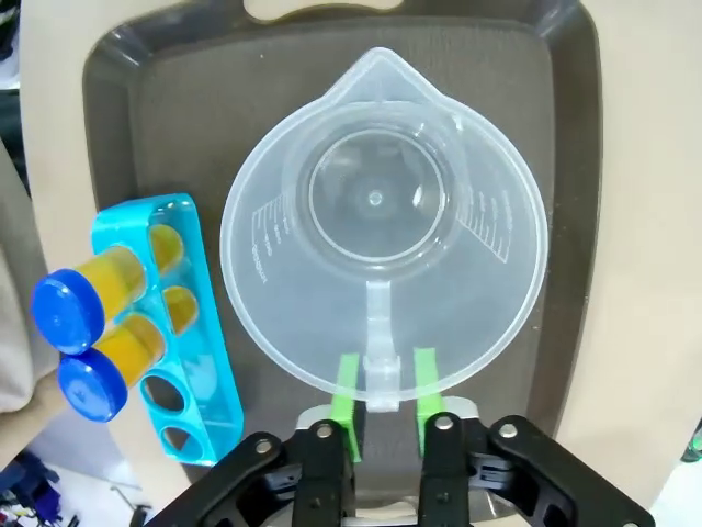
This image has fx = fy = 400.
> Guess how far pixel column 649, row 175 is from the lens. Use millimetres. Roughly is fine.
approx. 206 mm
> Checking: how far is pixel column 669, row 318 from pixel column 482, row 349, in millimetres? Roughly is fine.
approx. 248 mm
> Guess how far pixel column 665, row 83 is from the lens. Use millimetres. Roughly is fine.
approx. 183 mm
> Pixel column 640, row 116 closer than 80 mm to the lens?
no
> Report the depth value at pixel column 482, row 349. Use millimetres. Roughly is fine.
approx. 112 mm
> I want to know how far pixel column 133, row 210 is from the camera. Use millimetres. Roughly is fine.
approx. 178 mm
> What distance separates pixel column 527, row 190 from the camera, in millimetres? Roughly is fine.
approx. 99 mm
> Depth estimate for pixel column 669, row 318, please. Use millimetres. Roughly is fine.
approx. 242 mm
